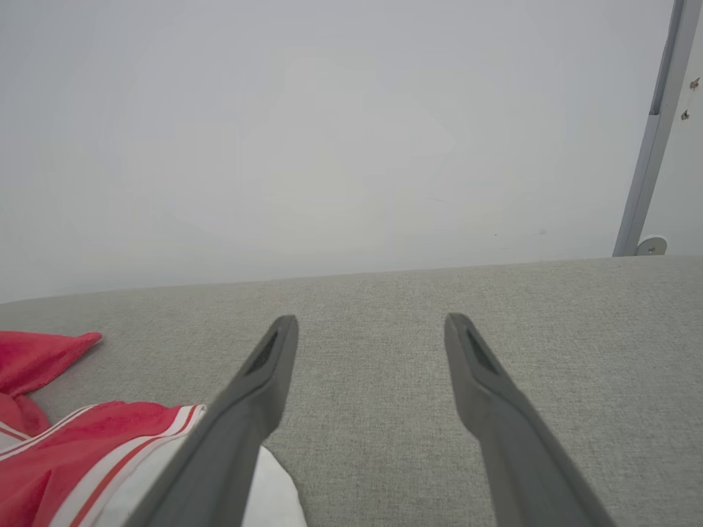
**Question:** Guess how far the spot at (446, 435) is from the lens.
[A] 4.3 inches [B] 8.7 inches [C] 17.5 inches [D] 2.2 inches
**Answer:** [B] 8.7 inches

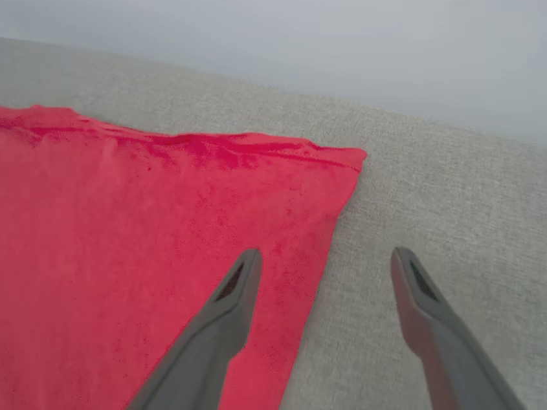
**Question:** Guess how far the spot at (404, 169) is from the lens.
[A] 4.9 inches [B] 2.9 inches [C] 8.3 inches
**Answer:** [C] 8.3 inches

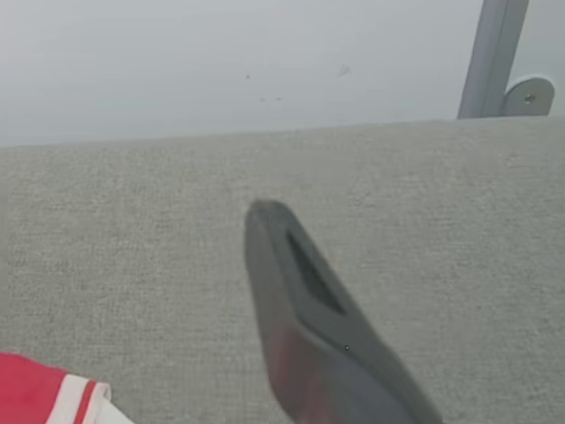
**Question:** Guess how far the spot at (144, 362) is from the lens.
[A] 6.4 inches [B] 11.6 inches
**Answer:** [B] 11.6 inches

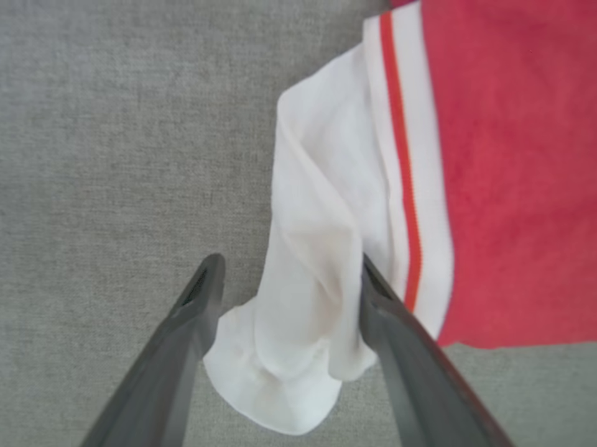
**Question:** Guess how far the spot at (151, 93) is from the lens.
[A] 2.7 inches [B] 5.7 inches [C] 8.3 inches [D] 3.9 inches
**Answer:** [D] 3.9 inches

